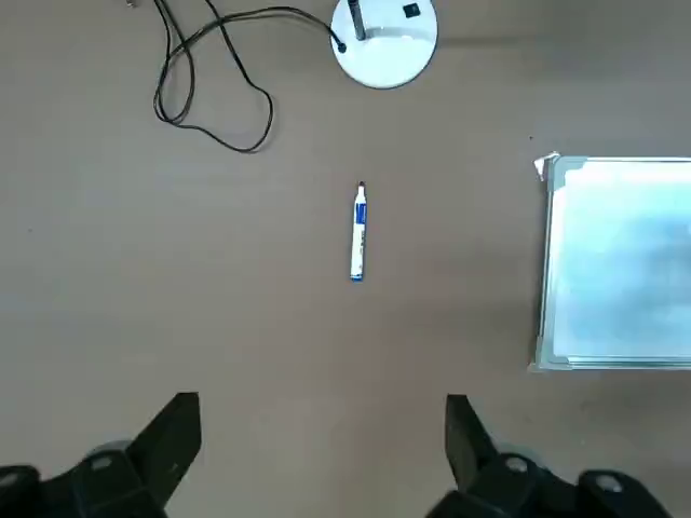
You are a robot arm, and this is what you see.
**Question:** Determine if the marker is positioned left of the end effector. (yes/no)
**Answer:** No.

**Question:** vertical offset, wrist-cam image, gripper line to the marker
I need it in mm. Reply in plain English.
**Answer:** Offset is 83 mm up.

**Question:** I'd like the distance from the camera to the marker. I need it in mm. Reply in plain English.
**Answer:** 576 mm, roughly.

